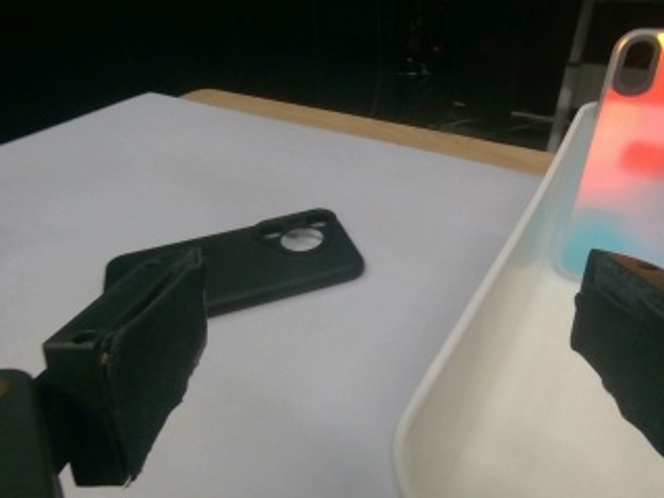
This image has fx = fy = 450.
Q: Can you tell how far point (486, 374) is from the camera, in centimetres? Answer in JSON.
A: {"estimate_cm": 19.5}
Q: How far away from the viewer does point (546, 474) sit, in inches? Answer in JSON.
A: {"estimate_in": 7.3}
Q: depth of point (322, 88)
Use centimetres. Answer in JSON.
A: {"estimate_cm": 157.6}
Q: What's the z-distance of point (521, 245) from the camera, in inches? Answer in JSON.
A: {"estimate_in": 7.0}
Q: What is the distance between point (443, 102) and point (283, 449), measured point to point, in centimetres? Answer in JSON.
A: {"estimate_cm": 206.2}
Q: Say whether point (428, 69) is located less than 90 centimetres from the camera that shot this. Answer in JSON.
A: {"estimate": false}
